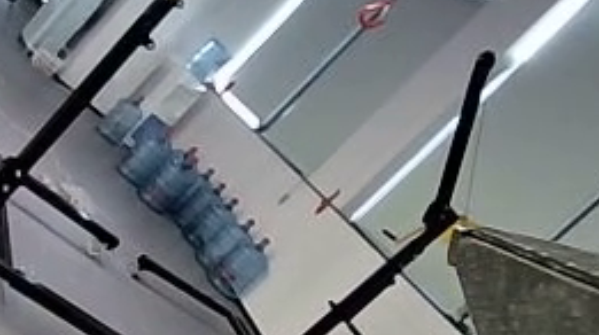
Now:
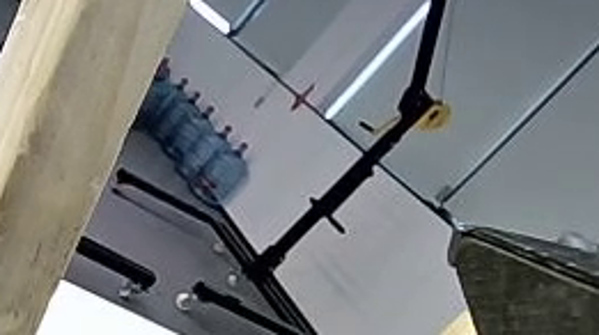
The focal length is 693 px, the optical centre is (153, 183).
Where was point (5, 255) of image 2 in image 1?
moved
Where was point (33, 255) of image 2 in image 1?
moved
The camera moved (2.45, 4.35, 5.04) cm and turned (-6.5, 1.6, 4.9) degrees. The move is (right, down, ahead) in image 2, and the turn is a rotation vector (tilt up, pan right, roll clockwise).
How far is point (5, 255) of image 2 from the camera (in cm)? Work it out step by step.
Same point in image 1: it moved, so can't triangulate
Estimated depth ≈ 10.6 cm
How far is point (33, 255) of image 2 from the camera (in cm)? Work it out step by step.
Same point in image 1: it moved, so can't triangulate
Estimated depth ≈ 10.8 cm
